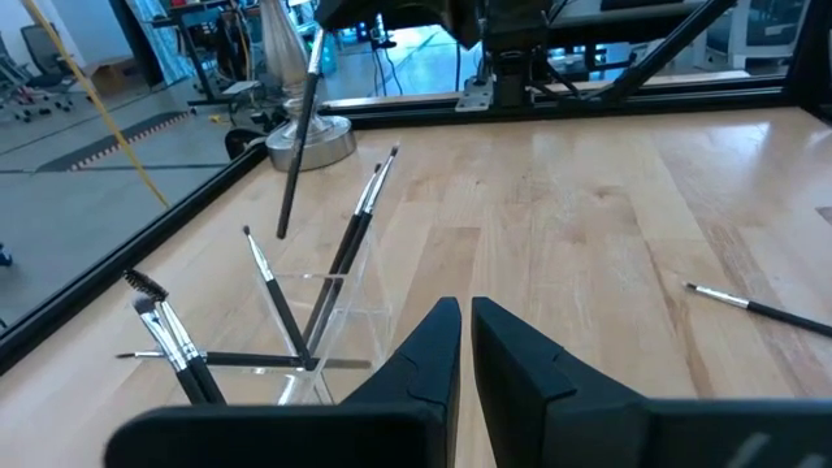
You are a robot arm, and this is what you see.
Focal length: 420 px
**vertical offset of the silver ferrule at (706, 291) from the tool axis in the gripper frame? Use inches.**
down 3.4

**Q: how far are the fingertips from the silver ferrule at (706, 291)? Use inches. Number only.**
11.3

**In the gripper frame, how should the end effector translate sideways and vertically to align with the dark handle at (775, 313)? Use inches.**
right 9.1, down 3.5

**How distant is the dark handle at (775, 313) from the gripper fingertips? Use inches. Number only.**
11.5

